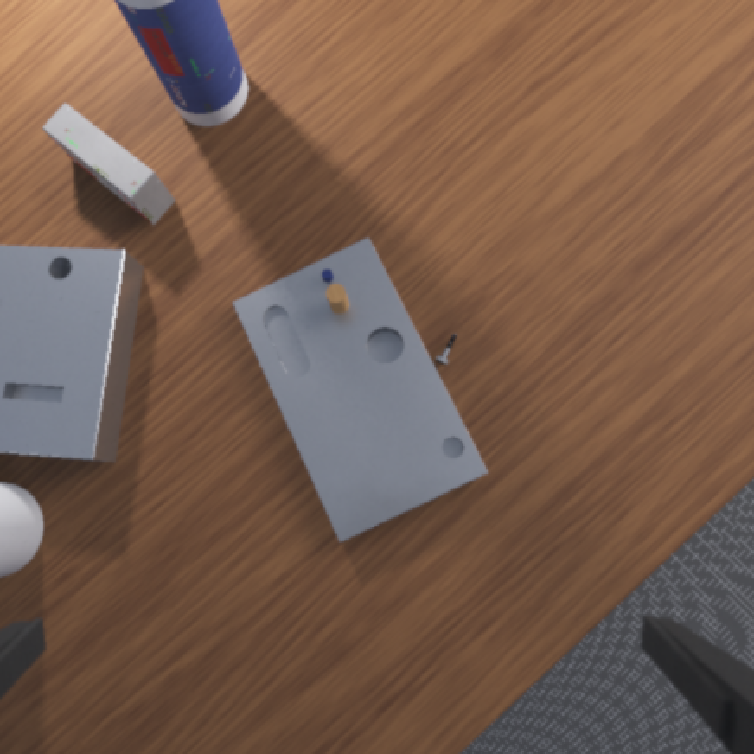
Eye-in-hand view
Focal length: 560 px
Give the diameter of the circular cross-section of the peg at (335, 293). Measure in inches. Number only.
0.6
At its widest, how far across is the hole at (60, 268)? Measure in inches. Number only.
0.7
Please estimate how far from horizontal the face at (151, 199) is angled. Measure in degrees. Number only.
90
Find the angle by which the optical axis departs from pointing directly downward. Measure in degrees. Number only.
13
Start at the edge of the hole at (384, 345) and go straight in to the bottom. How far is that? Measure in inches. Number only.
0.4
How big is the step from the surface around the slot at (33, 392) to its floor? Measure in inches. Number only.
0.4
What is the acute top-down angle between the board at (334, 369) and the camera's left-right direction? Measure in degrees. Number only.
65
